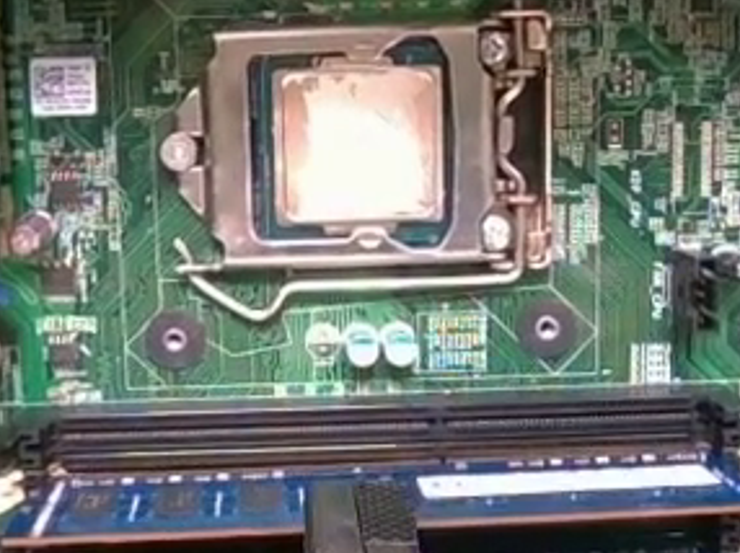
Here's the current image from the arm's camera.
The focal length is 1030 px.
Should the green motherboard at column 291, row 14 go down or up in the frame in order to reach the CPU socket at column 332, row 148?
down
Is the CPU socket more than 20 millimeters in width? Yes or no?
Yes
